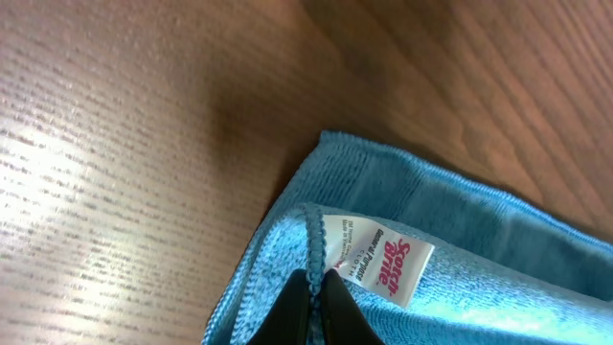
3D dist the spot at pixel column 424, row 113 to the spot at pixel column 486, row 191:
3 in
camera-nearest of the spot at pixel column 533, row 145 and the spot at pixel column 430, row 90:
the spot at pixel column 430, row 90
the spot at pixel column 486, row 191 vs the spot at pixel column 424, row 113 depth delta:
1 in
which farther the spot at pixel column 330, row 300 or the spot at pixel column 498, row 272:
the spot at pixel column 498, row 272
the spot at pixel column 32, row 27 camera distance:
4 in
